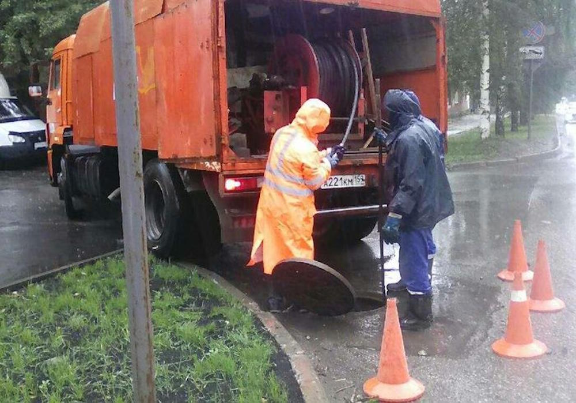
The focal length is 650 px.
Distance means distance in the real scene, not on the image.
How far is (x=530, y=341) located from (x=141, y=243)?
2787 millimetres

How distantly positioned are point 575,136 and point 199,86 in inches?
1026

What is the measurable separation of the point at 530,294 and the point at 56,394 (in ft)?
11.9

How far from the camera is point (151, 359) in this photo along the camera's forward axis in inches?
108

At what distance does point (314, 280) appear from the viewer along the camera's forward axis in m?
4.50

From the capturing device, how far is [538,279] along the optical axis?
5074 mm

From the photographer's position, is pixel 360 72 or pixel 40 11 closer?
pixel 360 72

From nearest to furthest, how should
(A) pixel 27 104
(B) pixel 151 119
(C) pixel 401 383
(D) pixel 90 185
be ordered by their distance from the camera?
1. (C) pixel 401 383
2. (B) pixel 151 119
3. (D) pixel 90 185
4. (A) pixel 27 104

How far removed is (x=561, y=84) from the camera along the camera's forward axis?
1106 inches

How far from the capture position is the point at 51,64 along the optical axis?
1009 centimetres

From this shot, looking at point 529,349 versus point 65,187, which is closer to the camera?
point 529,349

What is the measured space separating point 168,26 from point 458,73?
1174 cm

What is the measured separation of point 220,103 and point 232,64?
226 cm

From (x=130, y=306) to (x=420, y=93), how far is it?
16.1 feet

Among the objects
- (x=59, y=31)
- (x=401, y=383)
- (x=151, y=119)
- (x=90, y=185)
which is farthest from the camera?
(x=59, y=31)

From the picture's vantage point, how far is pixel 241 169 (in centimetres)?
524

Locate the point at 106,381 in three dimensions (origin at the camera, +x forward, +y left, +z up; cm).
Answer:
(355, 98, -98)

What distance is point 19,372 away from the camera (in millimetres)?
3666

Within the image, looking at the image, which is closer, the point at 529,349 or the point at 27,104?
the point at 529,349

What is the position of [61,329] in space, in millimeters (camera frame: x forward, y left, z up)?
(4332, 1502, -848)

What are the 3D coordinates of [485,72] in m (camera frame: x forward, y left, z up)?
(17.17, -5.20, 3.37)

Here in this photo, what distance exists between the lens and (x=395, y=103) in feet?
15.7

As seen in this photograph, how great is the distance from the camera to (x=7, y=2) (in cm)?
1588
